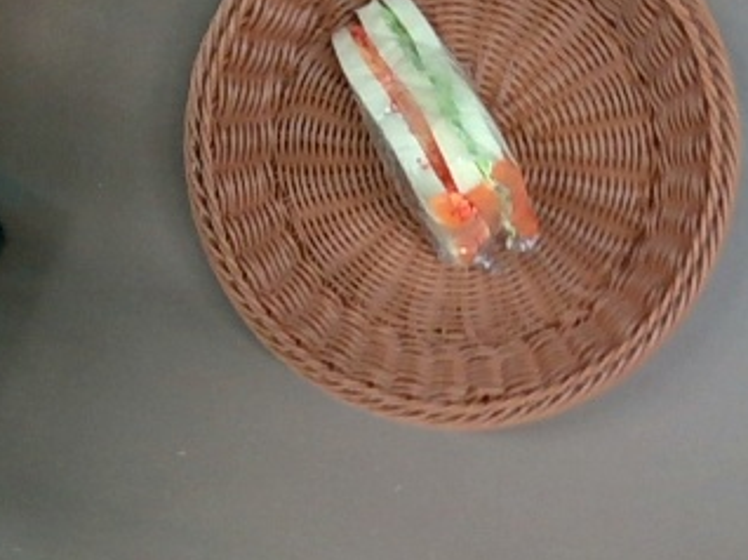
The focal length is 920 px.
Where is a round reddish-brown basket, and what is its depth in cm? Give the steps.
Position in the image: (285, 302)
Opposite edges: (184, 144), (739, 144)
Span in pixels = 739 - 184 = 555 px
True span ≈ 29.3 cm
Depth = focal length * true span / span in pixels = 920 * 29.3 / 555 = 48.6 cm
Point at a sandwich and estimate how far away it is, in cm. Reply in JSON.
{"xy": [433, 135], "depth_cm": 42.1}
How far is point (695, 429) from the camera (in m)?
0.570
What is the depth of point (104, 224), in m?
0.552
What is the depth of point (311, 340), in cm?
52.2
